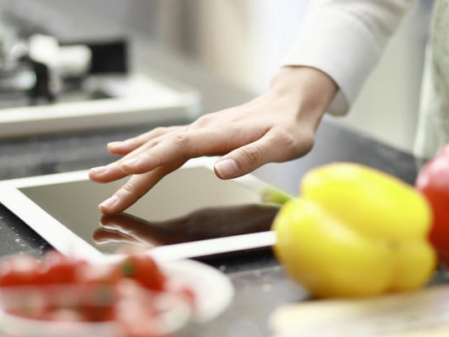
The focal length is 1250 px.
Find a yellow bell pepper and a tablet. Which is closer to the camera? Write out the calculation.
Yellow bell pepper: at (354, 233), depth: about 66.3 cm
Tablet: at (152, 217), depth: about 85.5 cm
Compare the depths: 66.3 < 85.5
Closer: yellow bell pepper
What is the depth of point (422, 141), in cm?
114.4
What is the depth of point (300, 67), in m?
1.027
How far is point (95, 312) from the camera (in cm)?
60.9
